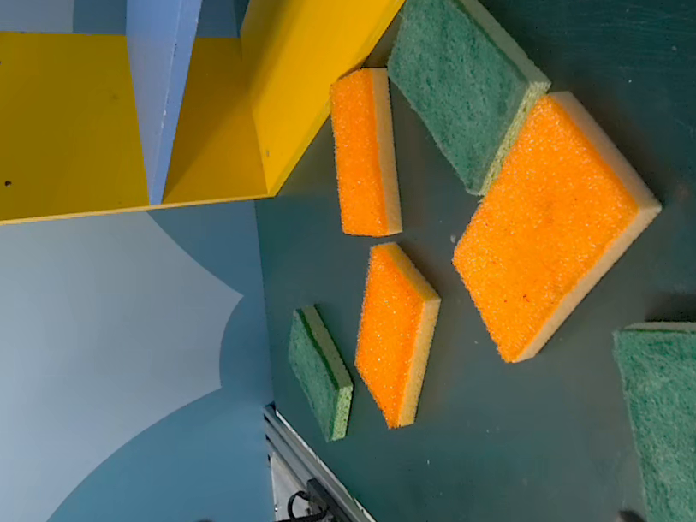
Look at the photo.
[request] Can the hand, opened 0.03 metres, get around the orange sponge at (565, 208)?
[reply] nope
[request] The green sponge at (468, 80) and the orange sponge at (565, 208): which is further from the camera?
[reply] the green sponge
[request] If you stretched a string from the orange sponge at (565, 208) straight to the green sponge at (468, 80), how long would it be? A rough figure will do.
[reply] approximately 0.09 metres
